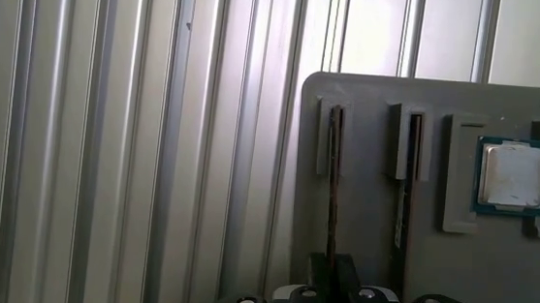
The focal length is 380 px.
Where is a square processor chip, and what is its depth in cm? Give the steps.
Position in the image: (511, 166)
Opposite edges: (509, 214), (515, 139)
Apparent span = √((515 - 509)² + (214 - 139)²) = 75 px
Actual span ≈ 3.7 cm
Distance from the camera = focal length × actual span / apparent span = 380 × 3.7 / 75 = 18.7 cm
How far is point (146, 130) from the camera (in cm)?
19.8
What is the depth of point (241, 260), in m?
0.202
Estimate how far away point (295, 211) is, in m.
0.197
